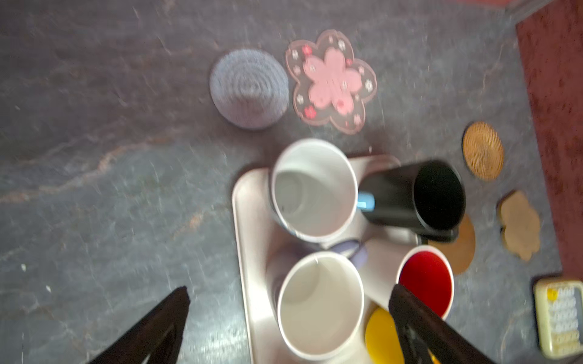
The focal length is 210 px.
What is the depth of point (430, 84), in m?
0.38
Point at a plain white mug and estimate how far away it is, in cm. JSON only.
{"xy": [325, 200], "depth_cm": 22.4}
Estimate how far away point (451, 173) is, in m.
0.24
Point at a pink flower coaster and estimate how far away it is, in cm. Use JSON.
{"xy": [337, 79], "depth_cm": 31.9}
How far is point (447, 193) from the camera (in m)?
0.24
